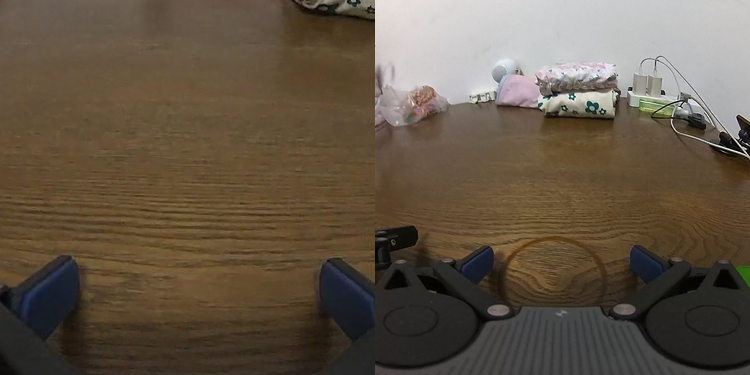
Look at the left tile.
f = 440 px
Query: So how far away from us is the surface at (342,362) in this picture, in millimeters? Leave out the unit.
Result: 68
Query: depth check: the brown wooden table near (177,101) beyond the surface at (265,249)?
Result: yes
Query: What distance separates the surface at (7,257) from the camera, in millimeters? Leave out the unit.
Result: 174
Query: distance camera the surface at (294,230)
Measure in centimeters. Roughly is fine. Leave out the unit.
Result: 19
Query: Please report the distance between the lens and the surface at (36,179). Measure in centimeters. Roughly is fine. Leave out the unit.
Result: 21
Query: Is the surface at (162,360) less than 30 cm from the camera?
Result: yes
